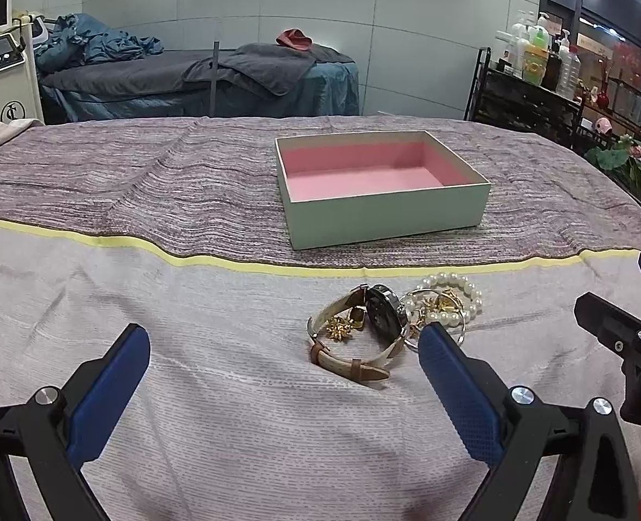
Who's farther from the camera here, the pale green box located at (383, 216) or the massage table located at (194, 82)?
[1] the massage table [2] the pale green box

1

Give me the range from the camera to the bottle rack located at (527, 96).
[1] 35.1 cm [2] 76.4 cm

2

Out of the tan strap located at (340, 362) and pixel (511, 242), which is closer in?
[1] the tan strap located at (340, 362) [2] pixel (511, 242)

1

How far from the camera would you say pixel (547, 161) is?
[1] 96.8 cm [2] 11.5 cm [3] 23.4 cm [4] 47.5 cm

4

